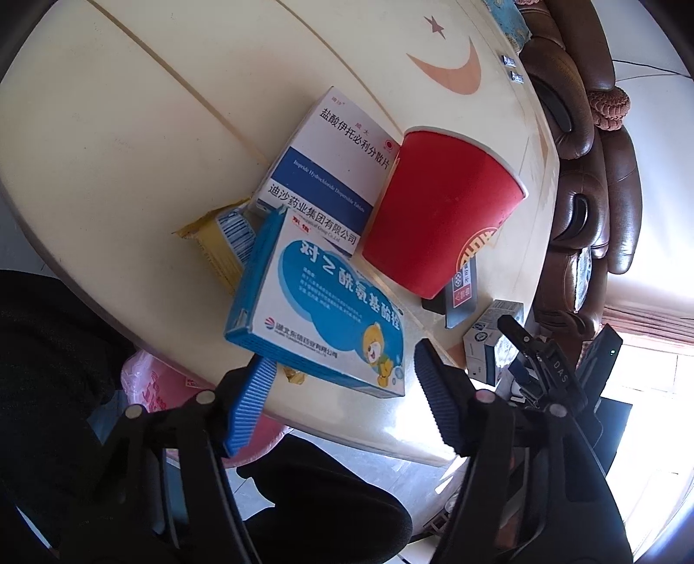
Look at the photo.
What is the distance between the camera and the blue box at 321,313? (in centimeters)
Roughly 10.8 cm.
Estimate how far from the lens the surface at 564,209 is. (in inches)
Estimated at 36.7 in.
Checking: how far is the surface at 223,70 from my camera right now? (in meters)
Estimated at 0.106 m.
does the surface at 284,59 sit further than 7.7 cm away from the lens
yes
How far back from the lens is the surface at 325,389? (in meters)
Looks like 0.175 m.
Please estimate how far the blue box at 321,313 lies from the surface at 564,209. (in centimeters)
138.4 cm
